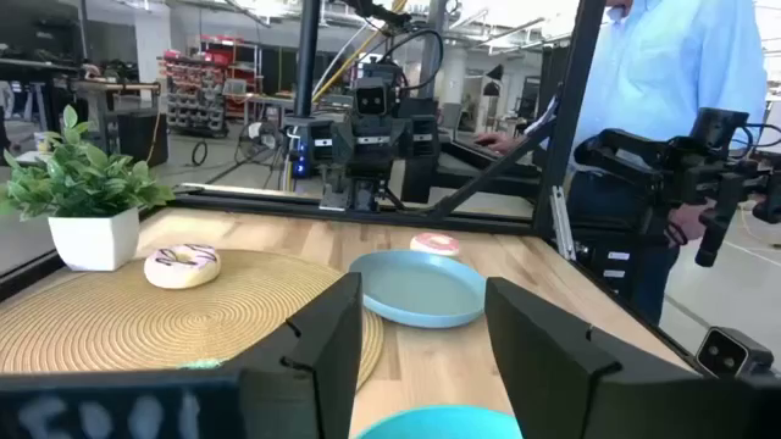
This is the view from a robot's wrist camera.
Q: If the gripper is at the image centre, which way, left or right, must it move in the image to get away from the cream donut at [183, 266]?
A: Right.
Q: Suppose the cream donut at [183, 266] were carried across to the other side of the gripper. Would the gripper then be to the left of it, as the camera sees it?
A: Yes.
